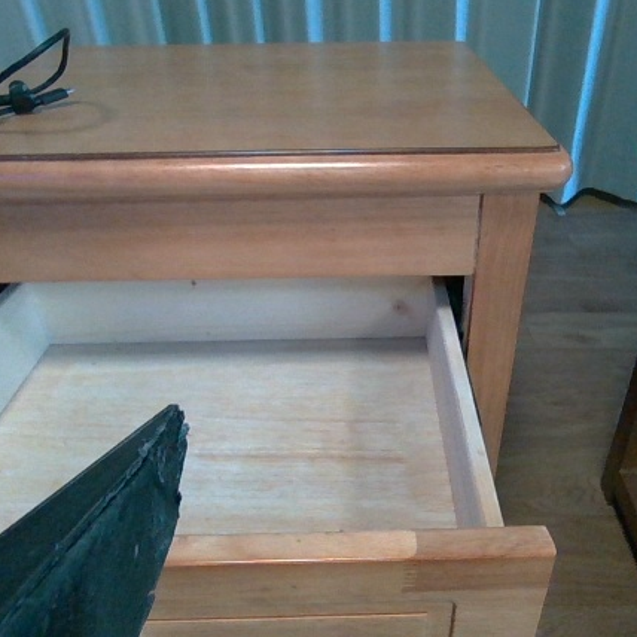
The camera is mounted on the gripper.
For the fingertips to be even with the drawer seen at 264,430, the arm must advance 0.25 metres.
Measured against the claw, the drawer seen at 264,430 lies left.
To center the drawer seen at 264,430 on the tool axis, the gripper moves 0.09 metres to the left and 0.24 metres down.
